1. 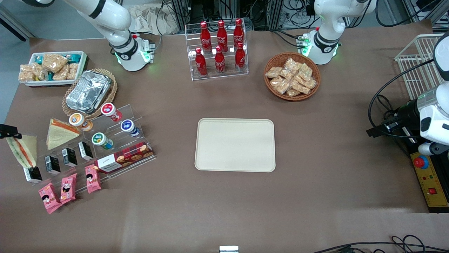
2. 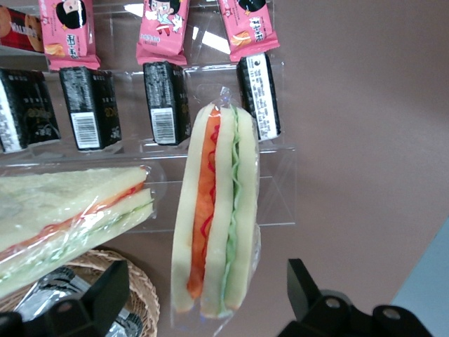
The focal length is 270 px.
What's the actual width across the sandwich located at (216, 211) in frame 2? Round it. The width across the sandwich located at (216, 211) in frame 2 works out to 5 centimeters.
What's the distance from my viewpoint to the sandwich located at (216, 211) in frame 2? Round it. The scene depth at the sandwich located at (216, 211) in frame 2 is 18 centimeters.
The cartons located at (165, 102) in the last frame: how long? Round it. At its longest, the cartons located at (165, 102) in the last frame measures roughly 7 centimeters.
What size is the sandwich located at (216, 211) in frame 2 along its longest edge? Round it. The true length of the sandwich located at (216, 211) in frame 2, not its pixel size, is 16 centimeters.
